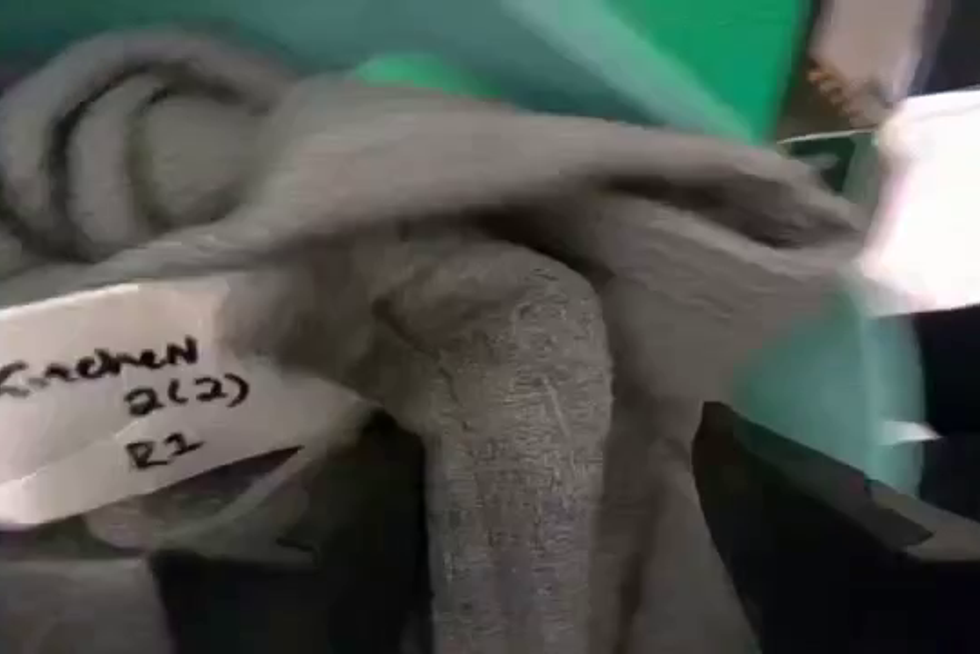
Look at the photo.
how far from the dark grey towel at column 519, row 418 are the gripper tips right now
0.024 meters.
